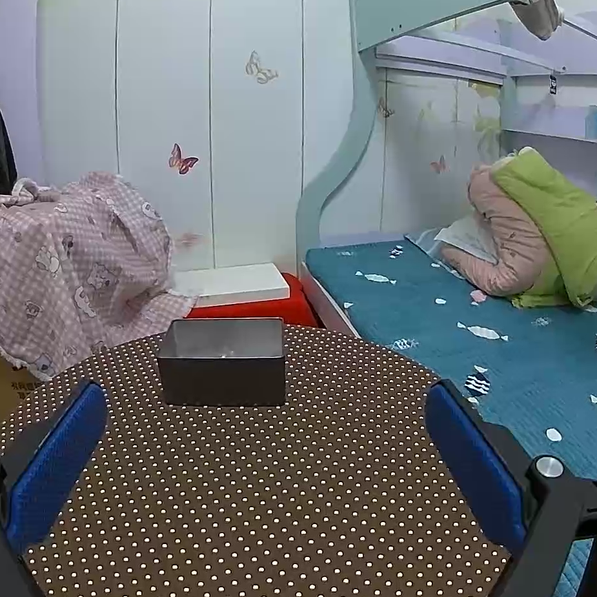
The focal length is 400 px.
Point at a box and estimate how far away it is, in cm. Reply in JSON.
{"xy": [227, 363], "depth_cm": 42.1}
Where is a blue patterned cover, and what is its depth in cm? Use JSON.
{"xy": [546, 380], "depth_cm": 81.8}
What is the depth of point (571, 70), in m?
1.23
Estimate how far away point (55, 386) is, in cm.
47.0
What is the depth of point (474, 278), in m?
1.38
